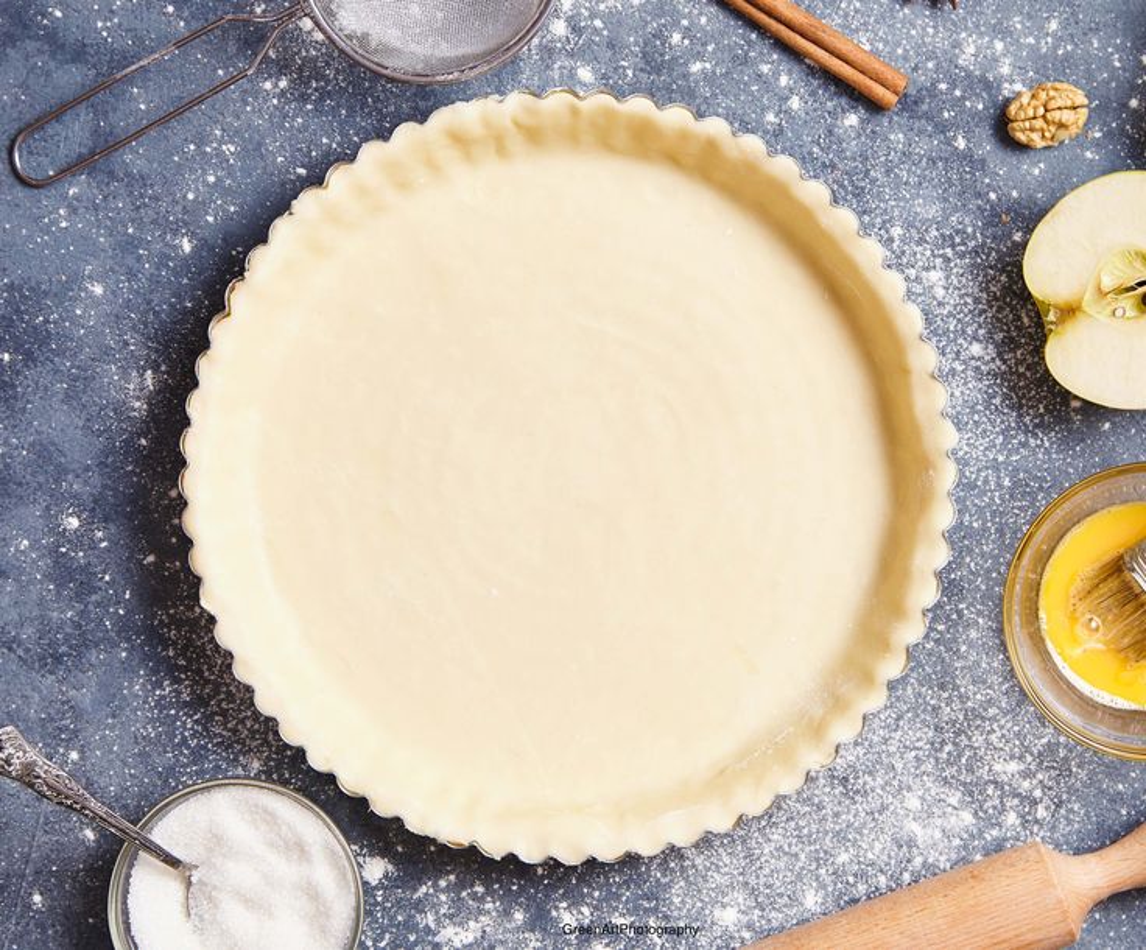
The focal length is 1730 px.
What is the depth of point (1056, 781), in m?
0.648
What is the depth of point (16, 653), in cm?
62.9
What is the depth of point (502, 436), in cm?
61.9
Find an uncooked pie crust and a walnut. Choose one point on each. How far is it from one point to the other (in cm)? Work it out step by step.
Uncooked pie crust: pixel (569, 474), depth ≈ 62.0 cm
Walnut: pixel (1047, 114), depth ≈ 63.8 cm
Difference in the image plane ≈ 22.0 cm
Depth difference = 63.8 - 62.0 = 1.8 cm
Straight-line distance = sqrt(difference in the image plane^2 + depth difference^2) = sqrt(22.0^2 + 1.8^2) = 22.1 cm
